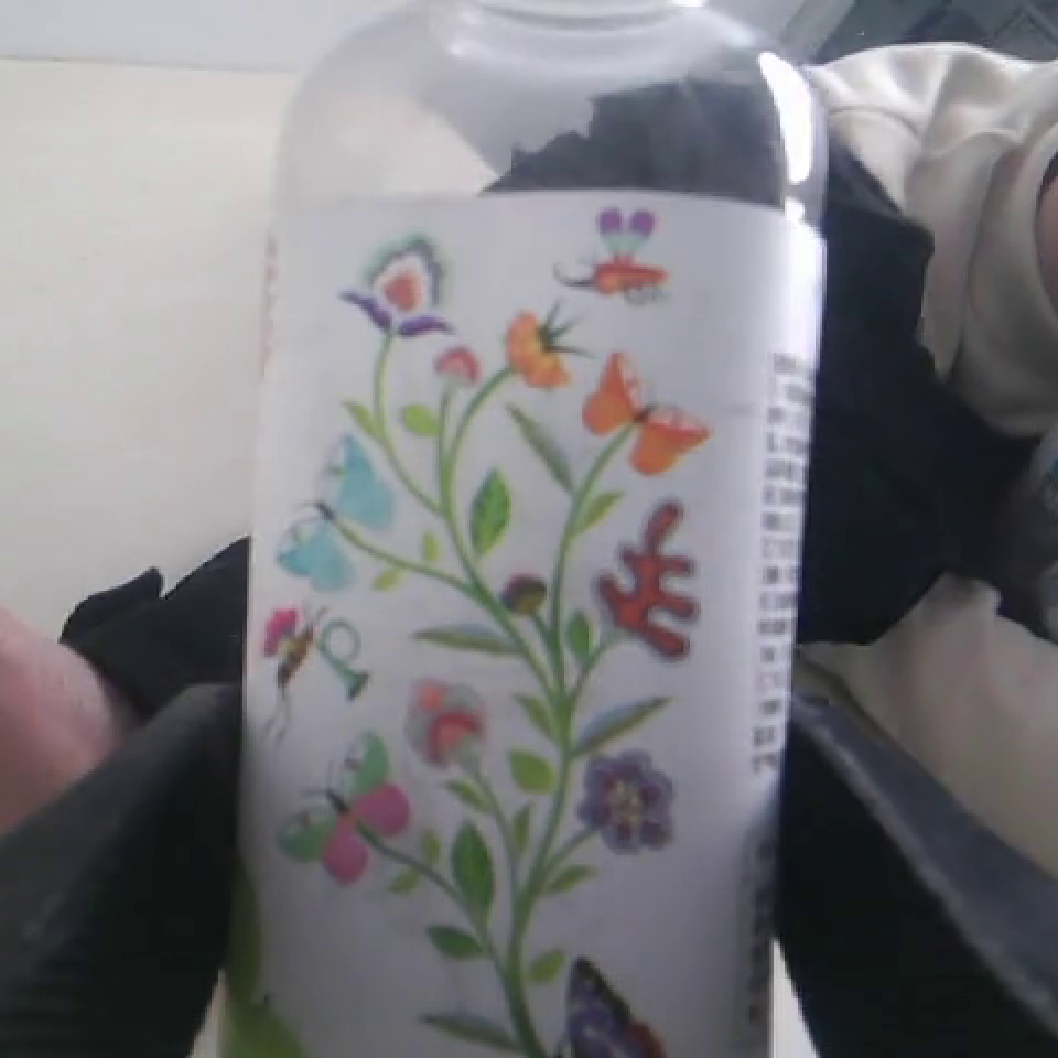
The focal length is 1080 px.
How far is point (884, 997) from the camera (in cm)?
8.8
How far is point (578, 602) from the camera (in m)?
0.091
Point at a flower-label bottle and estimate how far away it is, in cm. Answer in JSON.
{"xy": [547, 258], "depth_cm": 9.2}
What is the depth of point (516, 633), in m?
0.091
